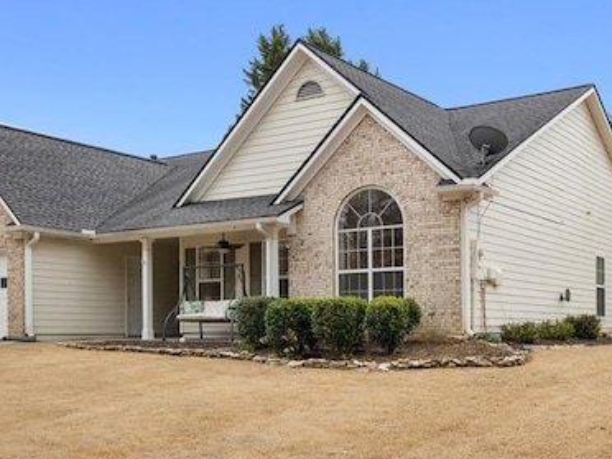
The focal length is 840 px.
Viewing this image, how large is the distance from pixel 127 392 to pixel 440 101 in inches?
693

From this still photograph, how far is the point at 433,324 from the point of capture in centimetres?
1600

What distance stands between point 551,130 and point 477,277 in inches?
200

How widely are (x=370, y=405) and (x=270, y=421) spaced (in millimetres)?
1312

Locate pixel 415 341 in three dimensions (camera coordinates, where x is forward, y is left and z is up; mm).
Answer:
(15777, -2050, -2090)

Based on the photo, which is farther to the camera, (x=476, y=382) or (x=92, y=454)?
(x=476, y=382)

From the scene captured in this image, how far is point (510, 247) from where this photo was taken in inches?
677

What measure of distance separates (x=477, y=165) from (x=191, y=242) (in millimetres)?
7858

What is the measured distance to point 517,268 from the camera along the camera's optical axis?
17.5 m

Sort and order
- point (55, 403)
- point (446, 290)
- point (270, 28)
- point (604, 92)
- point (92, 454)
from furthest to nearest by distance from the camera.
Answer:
1. point (270, 28)
2. point (604, 92)
3. point (446, 290)
4. point (55, 403)
5. point (92, 454)

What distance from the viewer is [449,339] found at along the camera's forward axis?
1544 cm

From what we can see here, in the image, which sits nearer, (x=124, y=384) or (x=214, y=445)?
(x=214, y=445)

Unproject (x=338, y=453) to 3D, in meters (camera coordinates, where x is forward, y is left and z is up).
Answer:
(7.50, -0.29, -1.97)

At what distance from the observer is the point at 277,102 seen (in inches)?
795

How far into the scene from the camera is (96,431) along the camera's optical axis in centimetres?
875

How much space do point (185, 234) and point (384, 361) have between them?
8026mm

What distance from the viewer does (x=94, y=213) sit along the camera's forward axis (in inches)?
907

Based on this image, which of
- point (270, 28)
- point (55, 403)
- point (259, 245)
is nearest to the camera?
point (55, 403)

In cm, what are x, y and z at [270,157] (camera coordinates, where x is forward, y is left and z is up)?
(2021, 84, 173)

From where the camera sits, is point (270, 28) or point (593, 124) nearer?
point (593, 124)

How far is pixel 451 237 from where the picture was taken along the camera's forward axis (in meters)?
15.9

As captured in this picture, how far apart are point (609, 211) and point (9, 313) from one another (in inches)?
626

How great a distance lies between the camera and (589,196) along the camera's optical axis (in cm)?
2145
